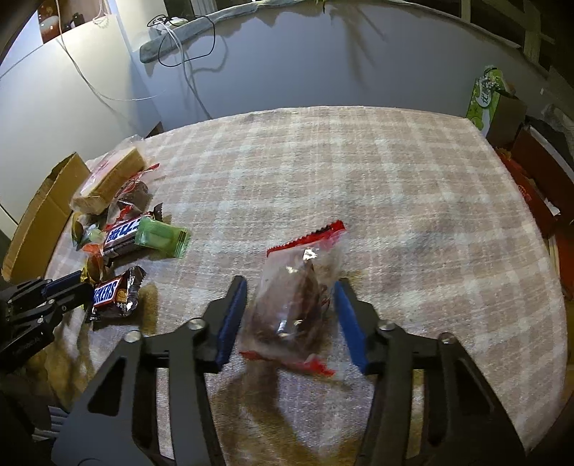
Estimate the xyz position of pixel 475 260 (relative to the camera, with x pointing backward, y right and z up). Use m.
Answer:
(-0.113, 0.133, -0.023)

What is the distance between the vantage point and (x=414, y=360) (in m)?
0.060

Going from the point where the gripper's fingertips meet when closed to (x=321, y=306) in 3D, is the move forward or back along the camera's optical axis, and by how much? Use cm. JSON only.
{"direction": "back", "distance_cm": 2.8}

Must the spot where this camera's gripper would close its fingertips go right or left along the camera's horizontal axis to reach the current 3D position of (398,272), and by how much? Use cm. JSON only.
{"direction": "right", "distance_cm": 6.6}

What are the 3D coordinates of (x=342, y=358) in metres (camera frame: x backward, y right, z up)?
(-0.099, 0.028, -0.069)

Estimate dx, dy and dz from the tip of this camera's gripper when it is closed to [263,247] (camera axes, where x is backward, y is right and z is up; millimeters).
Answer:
(-19, -18, 23)

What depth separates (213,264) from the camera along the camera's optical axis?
0.480 ft

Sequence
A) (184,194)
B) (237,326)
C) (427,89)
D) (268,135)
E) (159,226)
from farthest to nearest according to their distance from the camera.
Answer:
(427,89)
(268,135)
(184,194)
(159,226)
(237,326)

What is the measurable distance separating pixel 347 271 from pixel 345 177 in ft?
0.270

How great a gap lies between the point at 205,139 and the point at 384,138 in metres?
0.210

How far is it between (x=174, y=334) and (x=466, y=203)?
0.699 ft

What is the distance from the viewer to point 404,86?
1.636 ft

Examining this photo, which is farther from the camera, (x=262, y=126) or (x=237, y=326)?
(x=262, y=126)

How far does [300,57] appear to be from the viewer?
486 mm

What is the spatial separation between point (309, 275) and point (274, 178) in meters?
0.110

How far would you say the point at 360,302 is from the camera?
0.089 m

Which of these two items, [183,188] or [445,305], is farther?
[183,188]

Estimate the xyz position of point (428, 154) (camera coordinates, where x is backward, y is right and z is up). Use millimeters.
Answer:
(-178, 138, 72)

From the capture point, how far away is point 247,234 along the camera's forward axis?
0.513 feet

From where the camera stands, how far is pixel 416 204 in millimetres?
148

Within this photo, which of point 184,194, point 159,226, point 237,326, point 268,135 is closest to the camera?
point 237,326

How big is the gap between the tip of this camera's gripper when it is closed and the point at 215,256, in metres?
0.059

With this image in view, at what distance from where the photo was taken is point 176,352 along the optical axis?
0.191ft

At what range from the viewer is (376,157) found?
0.602ft

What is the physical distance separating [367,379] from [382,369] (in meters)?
0.044

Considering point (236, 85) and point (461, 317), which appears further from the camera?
point (236, 85)

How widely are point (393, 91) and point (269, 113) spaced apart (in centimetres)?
51.1
